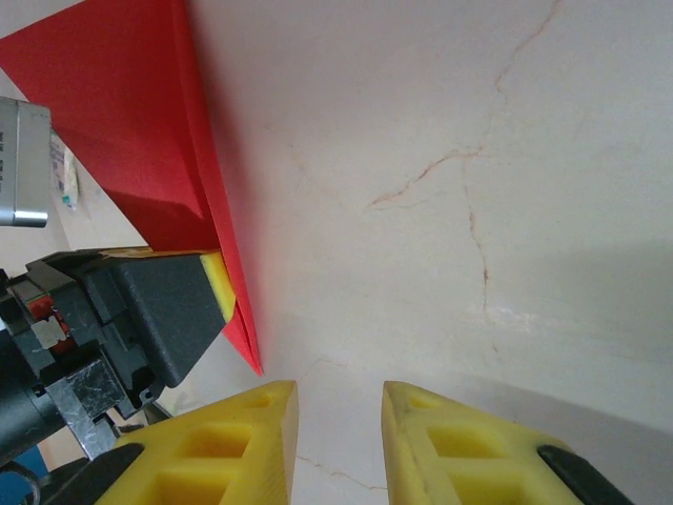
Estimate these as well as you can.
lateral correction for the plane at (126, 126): left
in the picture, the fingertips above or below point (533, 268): below
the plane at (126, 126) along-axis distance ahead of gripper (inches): 6
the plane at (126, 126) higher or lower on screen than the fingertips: higher
